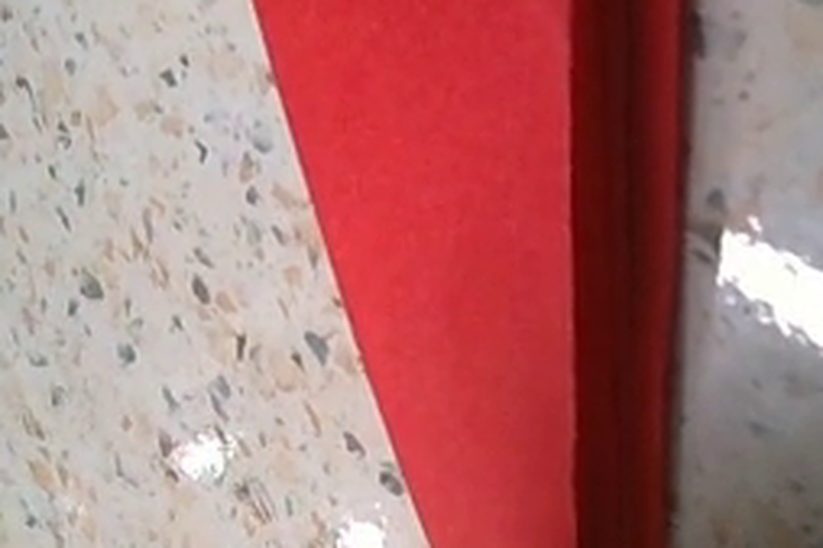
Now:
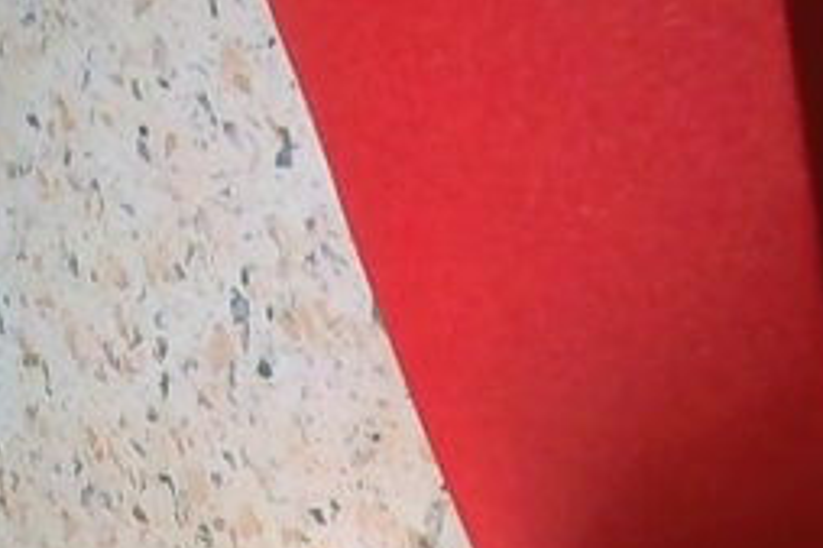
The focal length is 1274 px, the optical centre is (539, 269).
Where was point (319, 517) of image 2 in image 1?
[169, 79]
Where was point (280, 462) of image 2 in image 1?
[129, 27]
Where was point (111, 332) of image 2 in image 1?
out of view
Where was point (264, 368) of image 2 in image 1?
out of view
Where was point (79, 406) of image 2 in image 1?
out of view
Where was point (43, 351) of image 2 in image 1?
out of view
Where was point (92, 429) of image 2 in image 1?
out of view
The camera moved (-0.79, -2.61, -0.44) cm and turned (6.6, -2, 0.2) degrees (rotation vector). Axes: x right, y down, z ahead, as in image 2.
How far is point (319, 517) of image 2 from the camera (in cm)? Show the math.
In image 1: (169, 79)
Lens distortion: small
Corrected for the turn = (169, 79) rotated by (-6.6, 2, -0.2) degrees = (220, 229)
Disparity in y = 229 - 517 = -288 px
Pixels from centre = 229 - 269 = -40 px
Depth = (focal length × move down - pixels from centre × move ahead) / disparity = (1274 × (-2.61) - (-40) × (-0.44)) / (-288) = (-3325.14 - 17.6) / (-288) = -3342.74 / (-288) = 11.6 cm
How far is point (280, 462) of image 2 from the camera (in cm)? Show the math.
In image 1: (129, 27)
Lens distortion: small
Corrected for the turn = (129, 27) rotated by (-6.6, 2, -0.2) degrees = (183, 179)
Disparity in y = 179 - 462 = -283 px
Pixels from centre = 179 - 269 = -90 px
Depth = (focal length × move down - pixels from centre × move ahead) / disparity = (1274 × (-2.61) - (-90) × (-0.44)) / (-283) = (-3325.14 - 39.6) / (-283) = -3364.74 / (-283) = 11.9 cm
